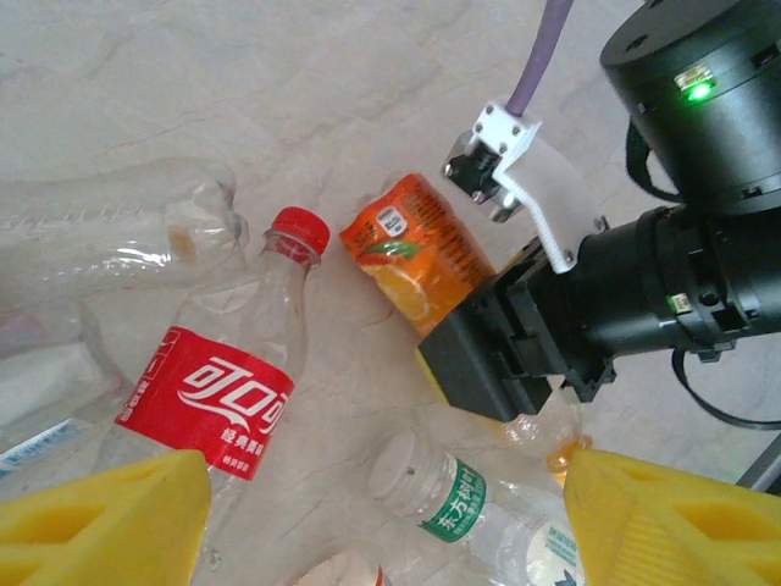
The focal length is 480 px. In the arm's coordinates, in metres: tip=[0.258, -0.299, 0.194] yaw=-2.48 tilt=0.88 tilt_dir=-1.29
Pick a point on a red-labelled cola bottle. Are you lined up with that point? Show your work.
Red-labelled cola bottle: at (226, 391)
Spot straight below the gripper: (264, 471)
Gap right in the image ≈ -0.019 m
Gap up in the image ≈ 0.030 m
Image right, in the arm's axes = (cos(yaw), sin(yaw)) = (cos(-2.48), sin(-2.48)) = (-0.789, -0.614)
Image up, in the arm's axes = (-sin(yaw), cos(yaw)) = (0.614, -0.789)
Move = gap right × image right + gap up × image up = -0.019 × (-0.789, -0.614) + 0.030 × (0.614, -0.789) = (0.033, -0.012) m
New position = tip + move = (0.258, -0.299) + (0.033, -0.012) = (0.291, -0.311) m
Length of the move = √(0.033² + (-0.012)²) = 0.035 m
Lined up (within 0.02 m)? 0.035 ≥ 0.02, so no
